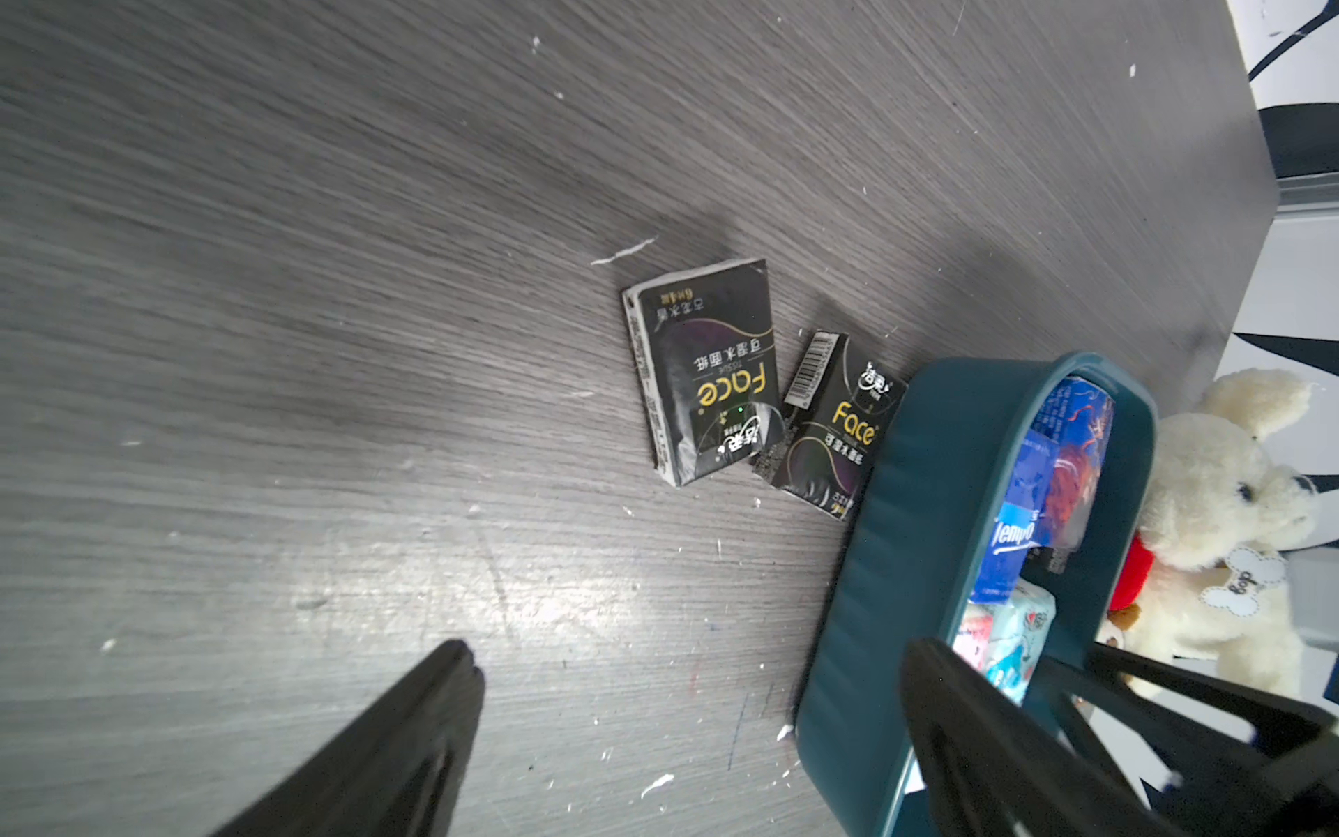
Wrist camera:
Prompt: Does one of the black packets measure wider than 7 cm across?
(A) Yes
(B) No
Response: B

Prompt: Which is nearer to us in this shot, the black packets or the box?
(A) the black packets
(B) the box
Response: A

